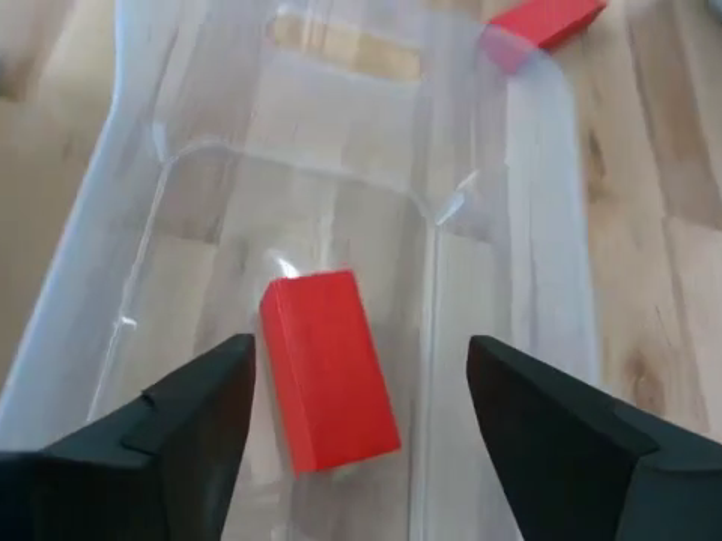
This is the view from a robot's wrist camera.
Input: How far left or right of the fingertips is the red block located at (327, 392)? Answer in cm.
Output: 1.0 centimeters left
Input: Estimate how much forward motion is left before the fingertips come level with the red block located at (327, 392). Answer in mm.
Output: 34 millimeters
